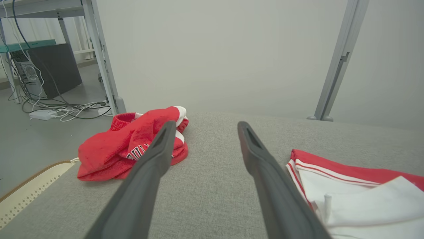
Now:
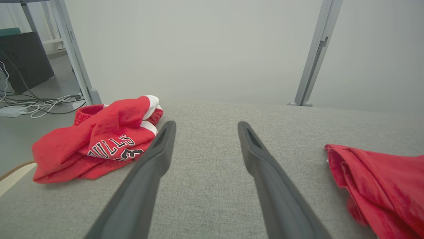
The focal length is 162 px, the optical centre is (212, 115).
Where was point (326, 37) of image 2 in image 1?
[347, 52]
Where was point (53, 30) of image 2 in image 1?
[83, 41]
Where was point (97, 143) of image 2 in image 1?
[135, 147]
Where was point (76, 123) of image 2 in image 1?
[112, 129]
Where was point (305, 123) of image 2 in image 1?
[326, 138]
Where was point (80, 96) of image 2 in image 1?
[106, 103]
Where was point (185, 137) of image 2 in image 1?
[209, 146]
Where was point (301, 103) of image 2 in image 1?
[321, 118]
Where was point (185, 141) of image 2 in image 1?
[209, 150]
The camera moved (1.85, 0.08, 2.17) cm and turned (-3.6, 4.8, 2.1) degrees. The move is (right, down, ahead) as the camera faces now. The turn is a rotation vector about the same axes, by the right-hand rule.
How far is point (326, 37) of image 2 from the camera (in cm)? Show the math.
Match in image 1: (347, 52)
Lens distortion: too large to triangulate
Depth by eye ≈ 57.0 cm
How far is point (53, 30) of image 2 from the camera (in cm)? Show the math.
Match in image 1: (83, 41)
Lens distortion: too large to triangulate
Depth by eye ≈ 236.3 cm
